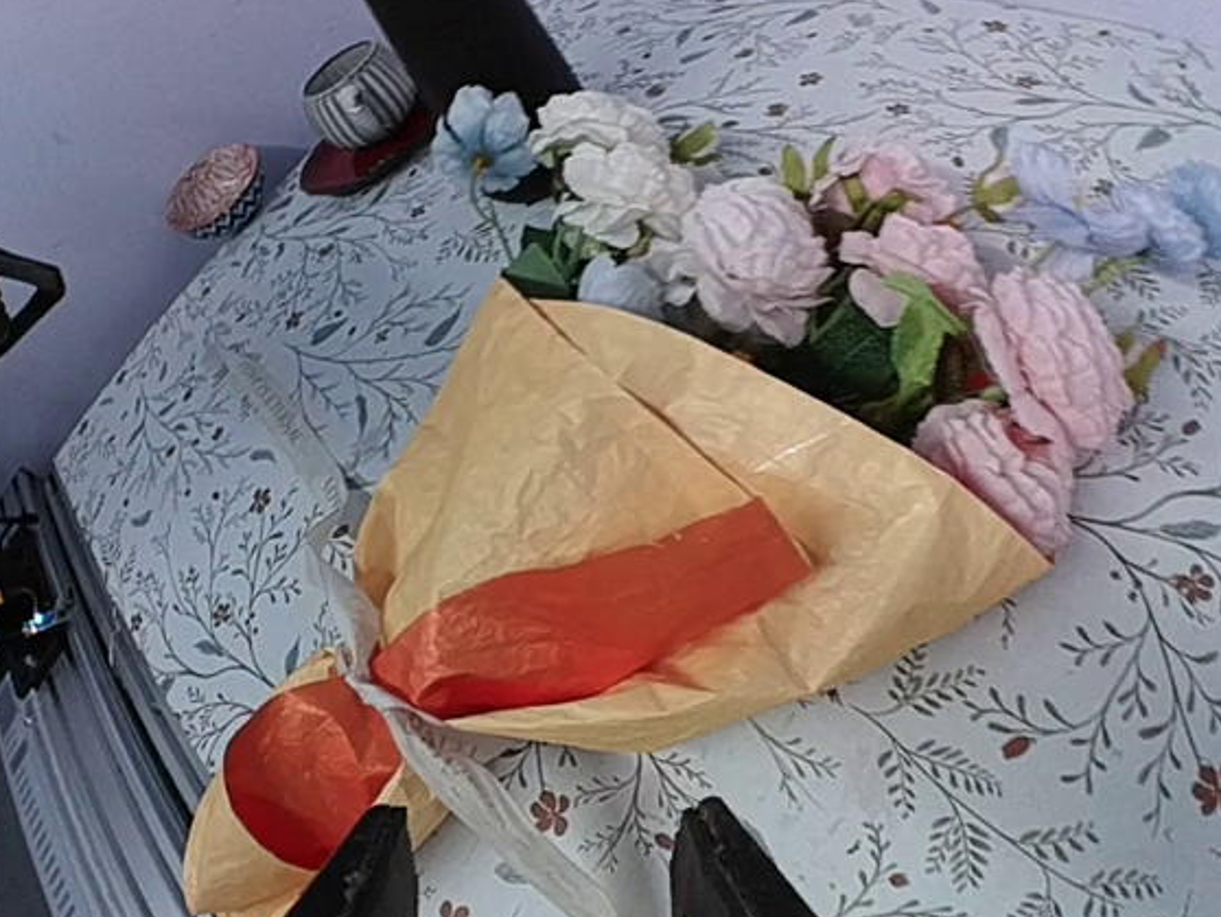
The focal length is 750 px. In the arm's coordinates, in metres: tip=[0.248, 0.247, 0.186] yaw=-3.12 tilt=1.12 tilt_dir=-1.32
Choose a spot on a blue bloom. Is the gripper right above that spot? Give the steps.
Blue bloom: pixel (482, 130)
Going straight down, the gripper lands at: (763, 869)
Gap right in the picture ≈ -0.065 m
Gap up in the picture ≈ 0.359 m
Picture right, in the arm's axes = (cos(yaw), sin(yaw)) = (cos(-3.12), sin(-3.12)) = (-1.000, -0.022)
Picture up, in the arm's axes = (-sin(yaw), cos(yaw)) = (0.022, -1.000)
Move = gap right · picture right + gap up · picture up = -0.065 · (-1.000, -0.022) + 0.359 · (0.022, -1.000) = (0.073, -0.358) m
New position = tip + move = (0.248, 0.247) + (0.073, -0.358) = (0.321, -0.111) m
Length of the move = √(0.073² + (-0.358)²) = 0.365 m
Lined up (within 0.02 m)? 0.365 ≥ 0.02, so no
